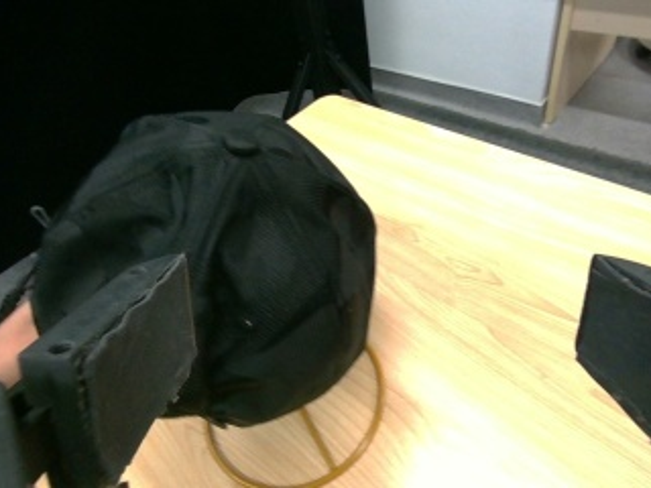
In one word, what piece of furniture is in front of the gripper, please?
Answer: Table
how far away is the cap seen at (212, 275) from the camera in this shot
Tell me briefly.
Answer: I'd estimate 18.1 centimeters.
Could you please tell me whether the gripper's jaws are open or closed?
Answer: Open
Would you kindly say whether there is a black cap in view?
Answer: Yes, there is.
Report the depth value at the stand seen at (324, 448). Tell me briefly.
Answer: Estimated at 34.9 centimeters.
